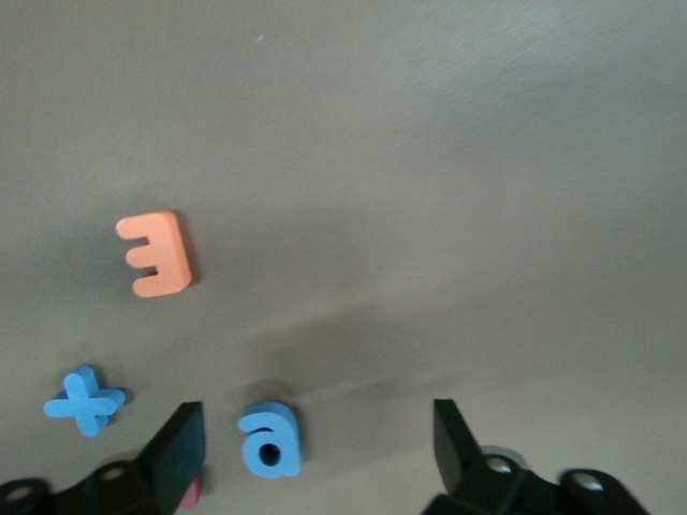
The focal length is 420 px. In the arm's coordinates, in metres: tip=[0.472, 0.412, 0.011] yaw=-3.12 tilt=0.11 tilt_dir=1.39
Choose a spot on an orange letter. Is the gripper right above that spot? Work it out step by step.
Orange letter: at (163, 252)
Where the gripper would land: (321, 388)
Error right in the image ≈ -0.058 m
Error up in the image ≈ 0.062 m
Image right, in the arm's axes = (cos(yaw), sin(yaw)) = (cos(-3.12), sin(-3.12)) = (-1.000, -0.022)
Image up, in the arm's axes = (-sin(yaw), cos(yaw)) = (0.022, -1.000)
Move = error right × image right + error up × image up = -0.058 × (-1.000, -0.022) + 0.062 × (0.022, -1.000) = (0.059, -0.061) m
Target = tip + move = (0.472, 0.412) + (0.059, -0.061) = (0.531, 0.351) m
Length of the move = √(0.059² + (-0.061)²) = 0.085 m
Lined up (within 0.02 m)? 0.085 ≥ 0.02, so no
